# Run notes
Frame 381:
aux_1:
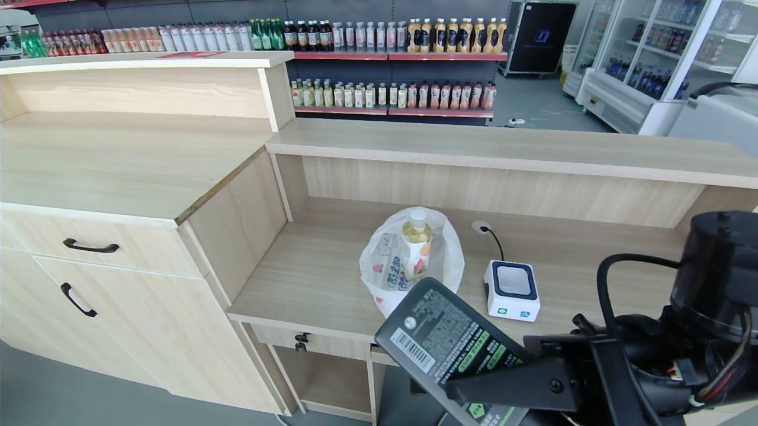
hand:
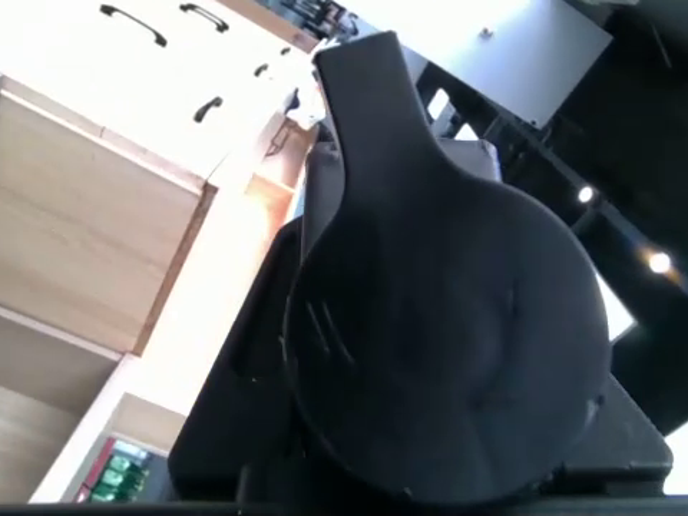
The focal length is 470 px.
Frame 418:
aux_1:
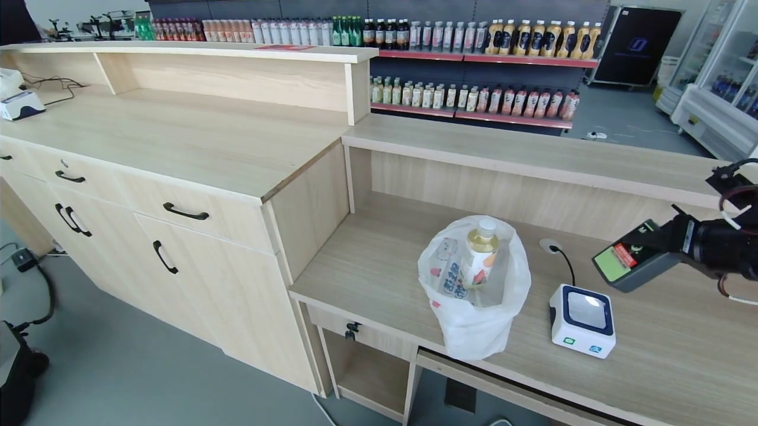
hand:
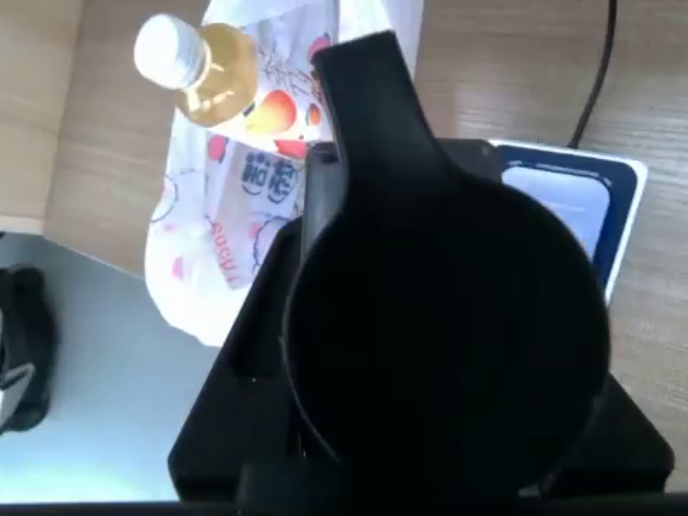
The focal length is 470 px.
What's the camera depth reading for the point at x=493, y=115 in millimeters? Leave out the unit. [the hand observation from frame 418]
356
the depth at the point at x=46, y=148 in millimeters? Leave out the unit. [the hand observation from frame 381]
557
